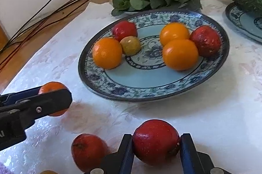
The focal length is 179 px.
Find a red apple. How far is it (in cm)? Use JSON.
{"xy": [156, 141], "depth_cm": 10.6}
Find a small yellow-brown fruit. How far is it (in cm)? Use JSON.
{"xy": [130, 45], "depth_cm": 19.5}
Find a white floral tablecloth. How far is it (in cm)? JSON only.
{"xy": [259, 119], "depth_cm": 13.3}
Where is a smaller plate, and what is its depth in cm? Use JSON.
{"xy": [251, 26], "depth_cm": 21.9}
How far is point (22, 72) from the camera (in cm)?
25.5
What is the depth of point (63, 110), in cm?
14.9
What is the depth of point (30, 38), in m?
0.374
